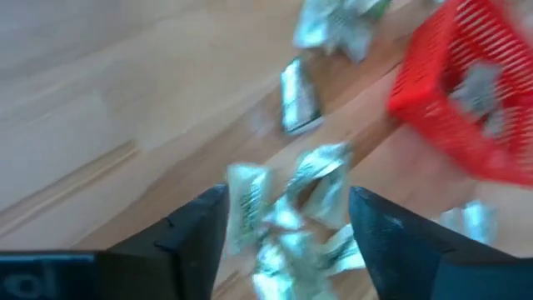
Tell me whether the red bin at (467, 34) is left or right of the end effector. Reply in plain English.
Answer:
It's right for the red bin at (467, 34).
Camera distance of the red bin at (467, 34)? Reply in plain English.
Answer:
That's 8.7in.
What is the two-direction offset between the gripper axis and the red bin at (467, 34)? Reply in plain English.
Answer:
It's 6.1in to the right and 2.8in up in the gripper's frame.
